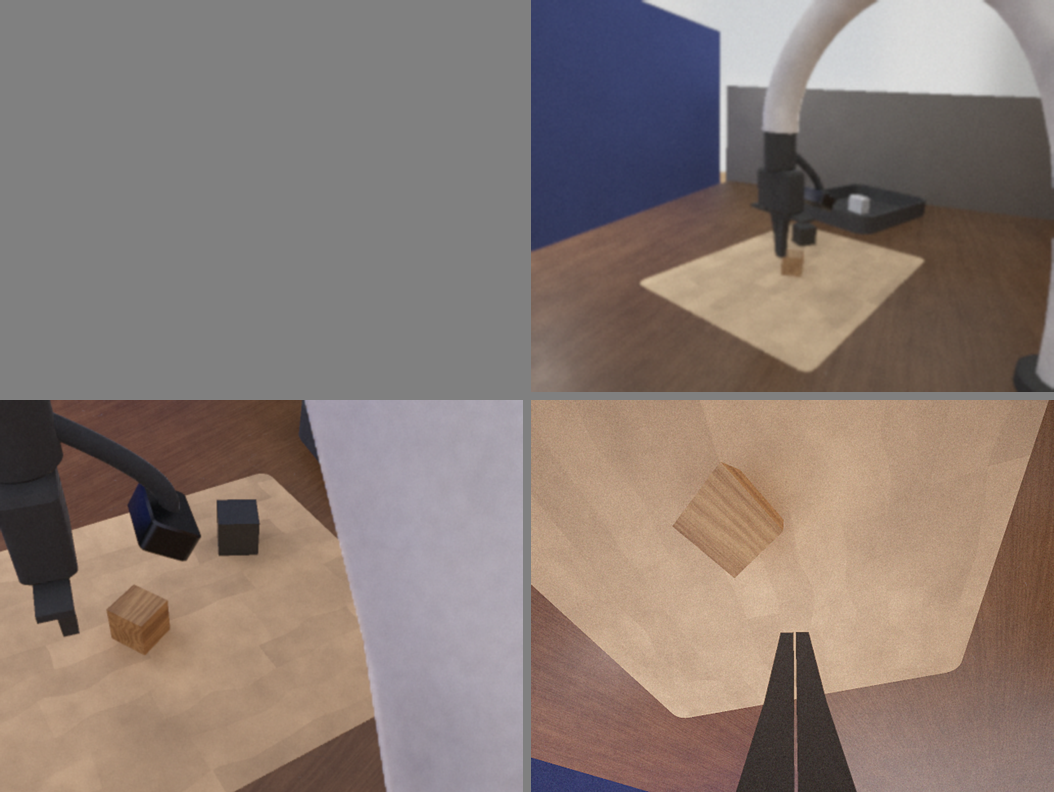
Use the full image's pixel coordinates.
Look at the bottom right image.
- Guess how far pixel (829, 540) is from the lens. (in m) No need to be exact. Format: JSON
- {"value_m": 0.12}
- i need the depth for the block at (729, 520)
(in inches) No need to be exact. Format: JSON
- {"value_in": 3}
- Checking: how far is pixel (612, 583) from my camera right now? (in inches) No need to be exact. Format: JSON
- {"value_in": 5}
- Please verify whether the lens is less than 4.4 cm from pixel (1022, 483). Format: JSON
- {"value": false}
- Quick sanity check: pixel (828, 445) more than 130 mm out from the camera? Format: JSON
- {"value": false}
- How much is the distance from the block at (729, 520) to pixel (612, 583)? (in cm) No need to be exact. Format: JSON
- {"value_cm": 12}
